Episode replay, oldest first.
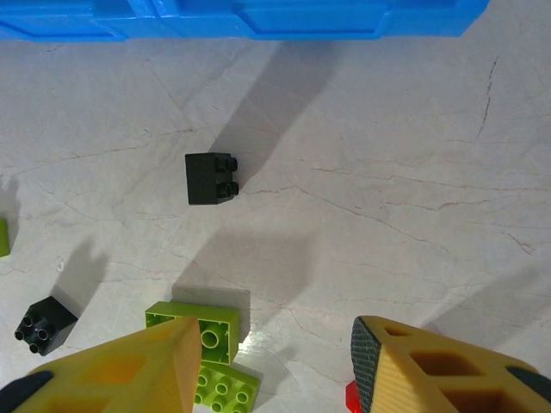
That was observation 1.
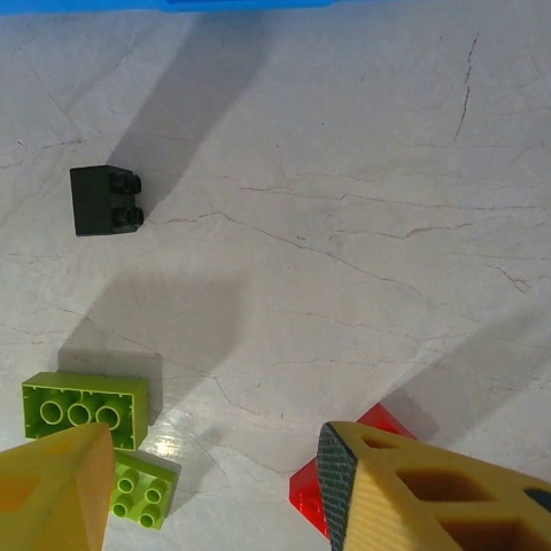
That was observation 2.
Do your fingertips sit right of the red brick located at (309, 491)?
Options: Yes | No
No
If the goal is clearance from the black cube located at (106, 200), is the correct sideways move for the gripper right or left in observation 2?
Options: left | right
right
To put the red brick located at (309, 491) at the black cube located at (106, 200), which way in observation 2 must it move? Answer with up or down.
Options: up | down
up
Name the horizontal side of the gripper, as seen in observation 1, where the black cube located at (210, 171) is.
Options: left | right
left
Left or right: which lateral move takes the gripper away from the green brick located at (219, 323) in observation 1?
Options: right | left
right
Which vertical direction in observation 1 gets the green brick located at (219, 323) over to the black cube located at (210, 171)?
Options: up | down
up
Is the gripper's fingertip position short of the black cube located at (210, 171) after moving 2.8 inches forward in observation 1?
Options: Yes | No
Yes
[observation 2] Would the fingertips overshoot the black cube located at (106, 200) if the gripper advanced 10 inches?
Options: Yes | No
Yes
